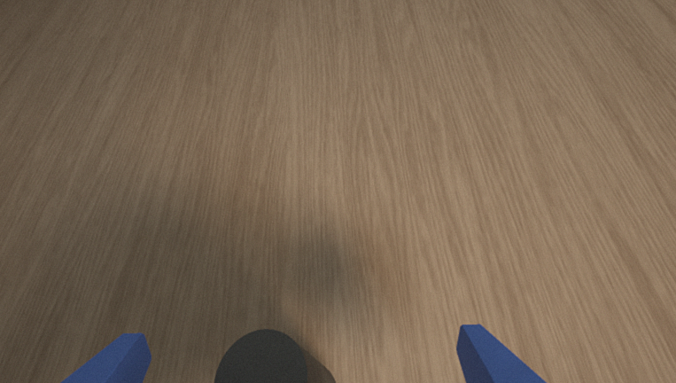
The z-distance from the camera to the cylinder at (272, 374) is 0.122 m.
In this photo, of pixel (439, 232) and pixel (132, 174), the one closer to the camera is pixel (439, 232).
Between pixel (540, 255) and pixel (42, 283), the one that comes first in depth is pixel (540, 255).
The distance separating pixel (617, 148) and the cylinder at (272, 374) is roughly 0.222 m.
Measured from the camera, pixel (523, 166) is 0.221 m away.
From pixel (540, 255) to pixel (439, 232) it is 0.050 m.
